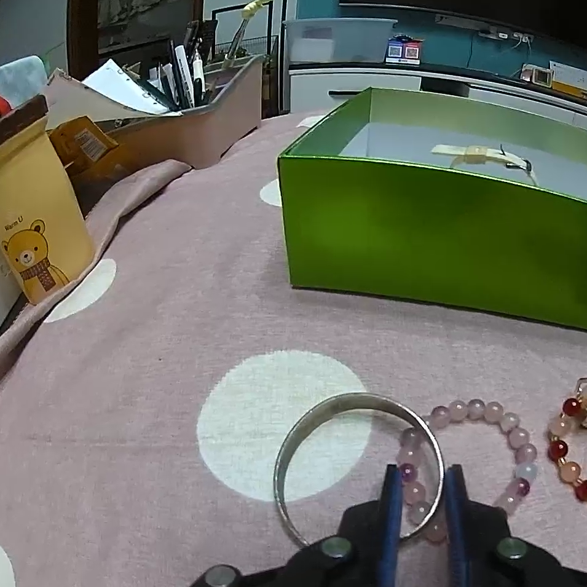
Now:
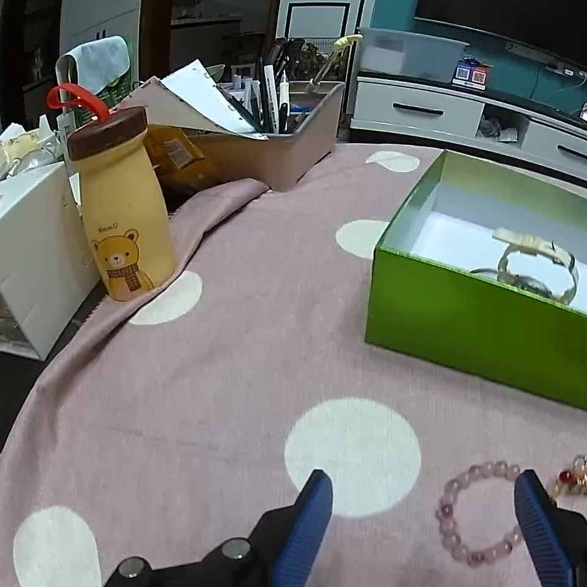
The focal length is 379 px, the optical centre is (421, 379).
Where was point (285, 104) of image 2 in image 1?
[199, 79]
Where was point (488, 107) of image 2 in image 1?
[425, 80]
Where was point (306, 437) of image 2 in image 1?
[223, 408]
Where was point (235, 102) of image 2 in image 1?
[149, 89]
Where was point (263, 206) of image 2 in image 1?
[184, 182]
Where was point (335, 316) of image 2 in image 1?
[258, 267]
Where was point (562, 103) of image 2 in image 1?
[500, 67]
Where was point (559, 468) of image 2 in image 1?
[561, 398]
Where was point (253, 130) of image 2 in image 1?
[168, 110]
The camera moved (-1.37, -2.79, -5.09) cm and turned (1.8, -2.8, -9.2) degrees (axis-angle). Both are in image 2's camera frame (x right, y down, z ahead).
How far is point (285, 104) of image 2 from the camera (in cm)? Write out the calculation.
Match in image 1: (199, 79)
Lens distortion: too large to triangulate
Depth ≈ 30.4 cm
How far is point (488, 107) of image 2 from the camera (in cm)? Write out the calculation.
Match in image 1: (425, 80)
Lens distortion: too large to triangulate
Depth ≈ 149.5 cm
